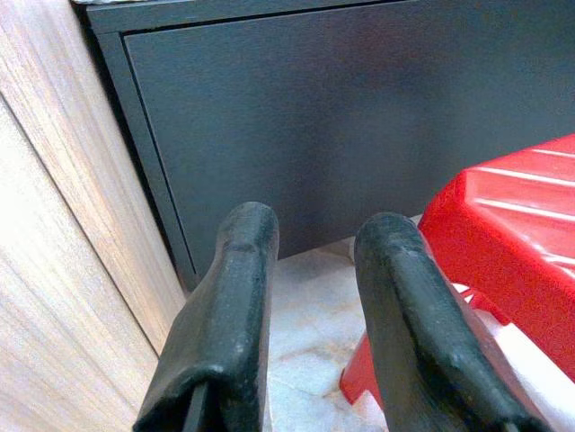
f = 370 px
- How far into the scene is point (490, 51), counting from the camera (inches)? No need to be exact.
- Approximately 18 inches
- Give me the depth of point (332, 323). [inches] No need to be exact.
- Approximately 28 inches
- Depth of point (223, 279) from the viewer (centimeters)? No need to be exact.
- Approximately 7 centimeters
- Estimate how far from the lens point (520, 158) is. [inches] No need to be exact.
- Approximately 13 inches
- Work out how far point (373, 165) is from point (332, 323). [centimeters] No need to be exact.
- Approximately 36 centimeters
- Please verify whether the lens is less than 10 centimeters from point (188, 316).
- Yes
